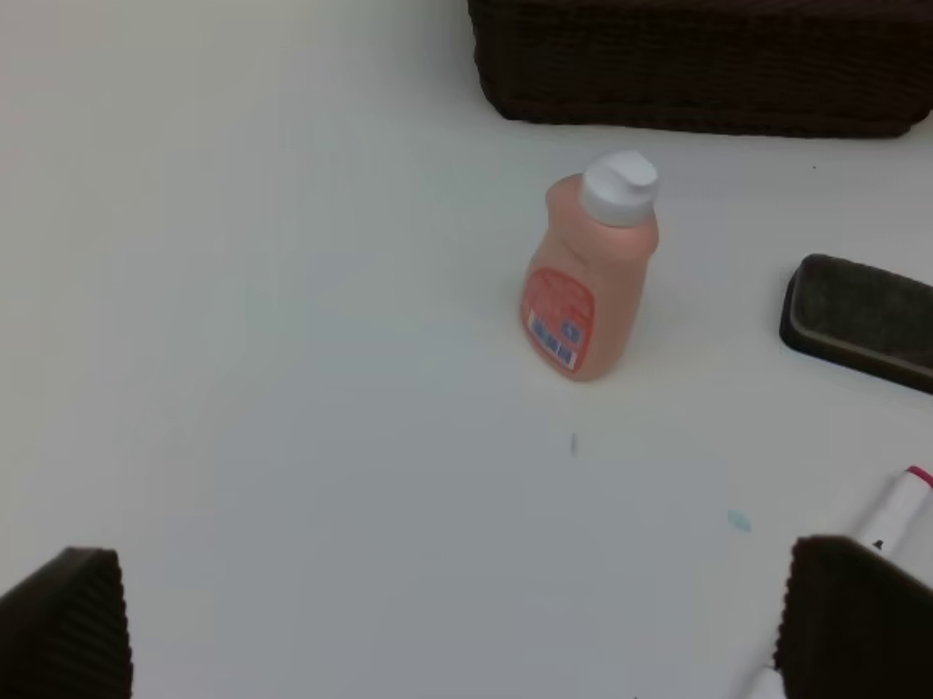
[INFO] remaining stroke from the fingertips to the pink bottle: 24.2 centimetres.
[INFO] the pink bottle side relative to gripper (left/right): Right.
